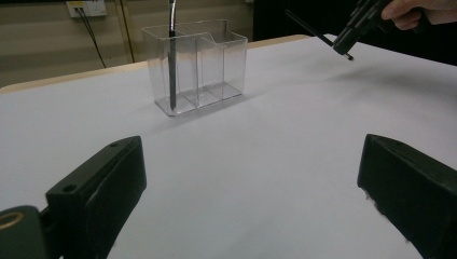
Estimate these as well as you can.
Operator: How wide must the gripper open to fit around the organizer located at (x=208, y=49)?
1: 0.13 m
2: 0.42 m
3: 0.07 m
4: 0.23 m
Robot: 1
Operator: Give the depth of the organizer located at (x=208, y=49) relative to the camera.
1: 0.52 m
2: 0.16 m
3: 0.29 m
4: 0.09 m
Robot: 3
